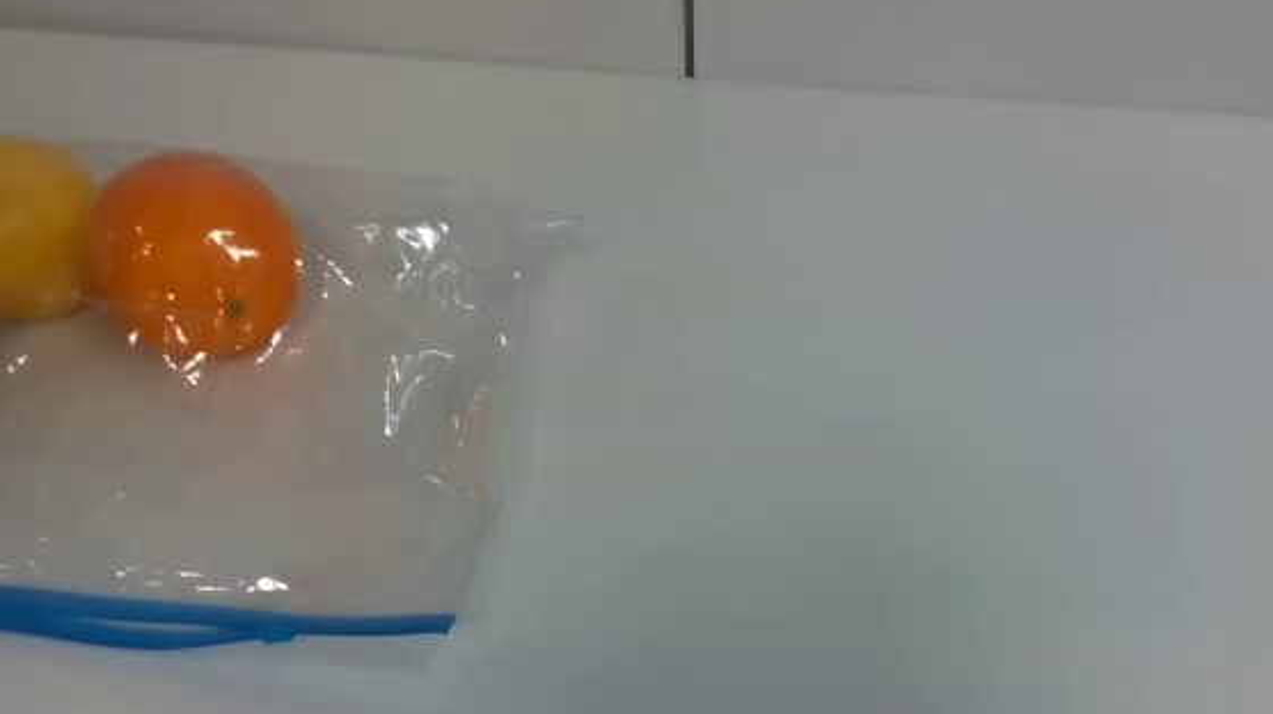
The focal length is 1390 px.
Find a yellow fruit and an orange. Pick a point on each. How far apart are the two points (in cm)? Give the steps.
Yellow fruit: at (46, 188), depth: about 52.3 cm
Orange: at (188, 246), depth: about 50.4 cm
Gap in the image plane: about 6.5 cm
Depth gap = 52.3 - 50.4 = 1.9 cm
Distance = sqrt(gap in the image plane^2 + depth gap^2) = sqrt(6.5^2 + 1.9^2) = 6.8 cm
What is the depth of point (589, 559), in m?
0.498
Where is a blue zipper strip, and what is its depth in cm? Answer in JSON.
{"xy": [60, 616], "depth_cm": 47.4}
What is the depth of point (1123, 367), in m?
0.562
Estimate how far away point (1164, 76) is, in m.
0.662
